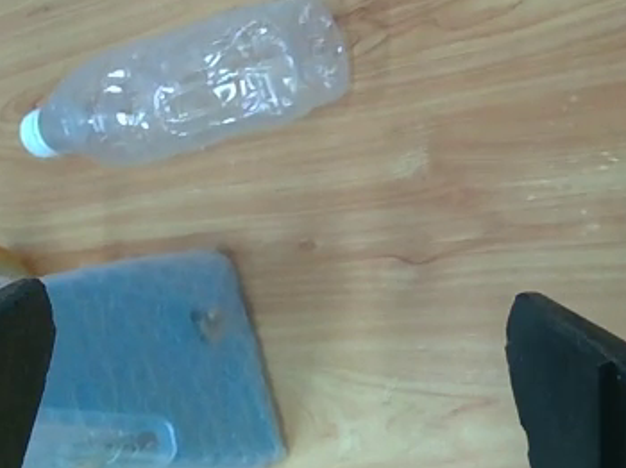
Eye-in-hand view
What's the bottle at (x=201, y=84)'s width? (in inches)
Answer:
~2.3 in
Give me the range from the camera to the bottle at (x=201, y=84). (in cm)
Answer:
~35.8 cm
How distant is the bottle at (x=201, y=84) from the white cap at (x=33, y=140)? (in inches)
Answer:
~5.8 in
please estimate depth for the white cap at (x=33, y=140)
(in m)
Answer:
~0.453 m
